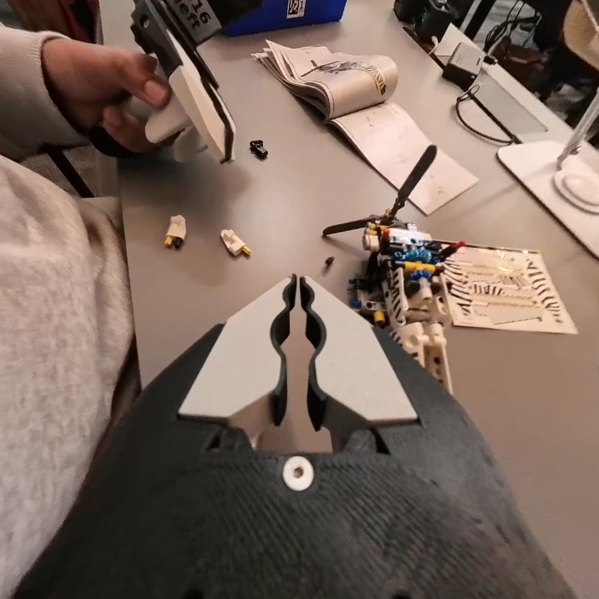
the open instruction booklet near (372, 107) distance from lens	37 cm
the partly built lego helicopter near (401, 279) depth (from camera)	18 cm
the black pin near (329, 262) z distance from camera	25 cm
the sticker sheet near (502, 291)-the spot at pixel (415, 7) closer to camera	the sticker sheet near (502, 291)
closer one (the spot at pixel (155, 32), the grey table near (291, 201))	the spot at pixel (155, 32)
